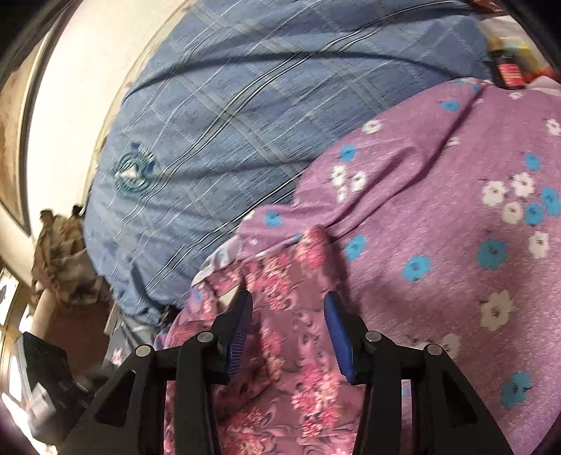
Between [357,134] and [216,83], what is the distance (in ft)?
0.681

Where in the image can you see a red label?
(508,72)

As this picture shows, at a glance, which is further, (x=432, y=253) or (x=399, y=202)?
(x=399, y=202)

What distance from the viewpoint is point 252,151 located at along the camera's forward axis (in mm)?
276

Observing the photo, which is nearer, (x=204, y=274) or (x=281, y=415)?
(x=281, y=415)

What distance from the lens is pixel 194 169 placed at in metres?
0.306

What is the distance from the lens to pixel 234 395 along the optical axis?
0.635ft

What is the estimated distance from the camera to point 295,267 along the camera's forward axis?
9.17 inches

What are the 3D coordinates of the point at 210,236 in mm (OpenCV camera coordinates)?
(-131, -5, 363)

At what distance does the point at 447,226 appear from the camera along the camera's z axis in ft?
0.441

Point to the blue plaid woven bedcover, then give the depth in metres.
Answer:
(217, 147), 0.283 metres

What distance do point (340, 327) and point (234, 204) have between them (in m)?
0.281

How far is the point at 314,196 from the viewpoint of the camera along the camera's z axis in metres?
0.241

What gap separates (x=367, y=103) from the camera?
0.699 feet

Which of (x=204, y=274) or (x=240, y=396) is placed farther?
(x=204, y=274)

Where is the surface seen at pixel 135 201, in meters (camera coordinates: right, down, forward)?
(-0.308, -0.078, 0.363)

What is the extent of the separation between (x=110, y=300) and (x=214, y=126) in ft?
2.676

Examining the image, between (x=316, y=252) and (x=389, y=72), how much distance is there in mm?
243

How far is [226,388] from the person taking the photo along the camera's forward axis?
20.9 cm
